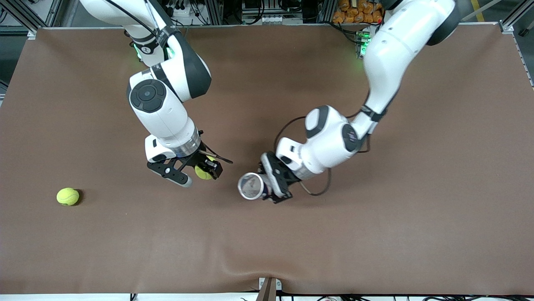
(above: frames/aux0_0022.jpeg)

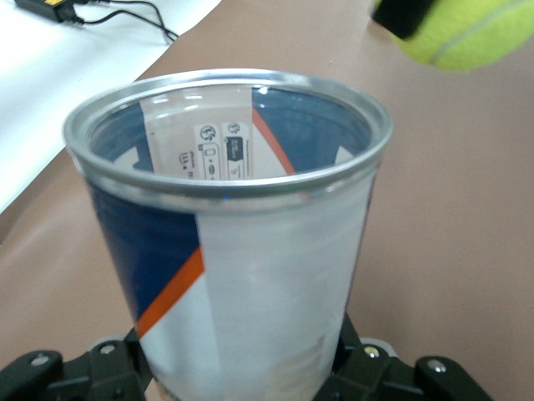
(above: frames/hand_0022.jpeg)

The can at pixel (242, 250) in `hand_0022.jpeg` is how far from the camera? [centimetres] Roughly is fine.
8 centimetres.
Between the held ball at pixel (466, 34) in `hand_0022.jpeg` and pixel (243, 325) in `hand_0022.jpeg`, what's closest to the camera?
Pixel (243, 325) in `hand_0022.jpeg`.
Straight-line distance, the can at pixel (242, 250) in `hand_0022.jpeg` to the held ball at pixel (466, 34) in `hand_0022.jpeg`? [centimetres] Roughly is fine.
18 centimetres.
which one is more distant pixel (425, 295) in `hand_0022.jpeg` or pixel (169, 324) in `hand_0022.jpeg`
Pixel (425, 295) in `hand_0022.jpeg`.
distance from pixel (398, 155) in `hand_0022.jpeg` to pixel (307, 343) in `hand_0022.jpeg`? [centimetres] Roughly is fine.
43 centimetres.
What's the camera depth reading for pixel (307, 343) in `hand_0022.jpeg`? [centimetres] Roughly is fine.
11 centimetres.
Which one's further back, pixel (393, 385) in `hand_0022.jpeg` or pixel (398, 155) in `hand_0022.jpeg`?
Pixel (398, 155) in `hand_0022.jpeg`.
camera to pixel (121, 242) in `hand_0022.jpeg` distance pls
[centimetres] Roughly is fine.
9 centimetres.
